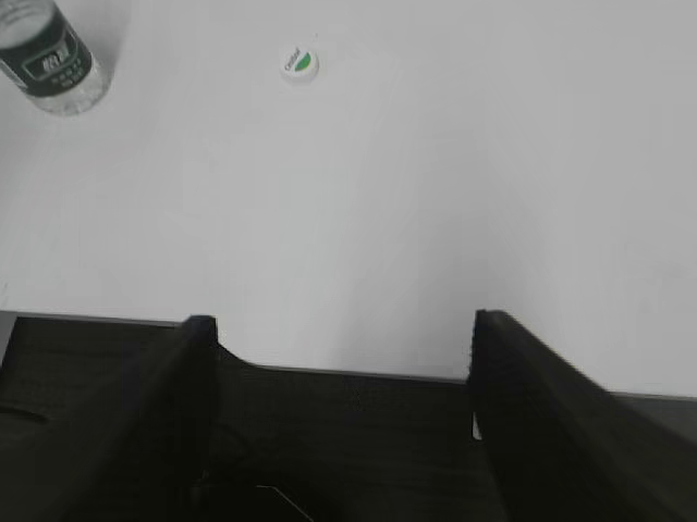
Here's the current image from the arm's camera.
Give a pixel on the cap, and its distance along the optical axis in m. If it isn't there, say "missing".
(300, 63), 0.428 m
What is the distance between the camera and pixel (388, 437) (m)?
1.009 m.
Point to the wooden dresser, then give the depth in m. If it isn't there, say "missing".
missing
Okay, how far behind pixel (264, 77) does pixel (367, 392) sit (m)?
0.610 m.
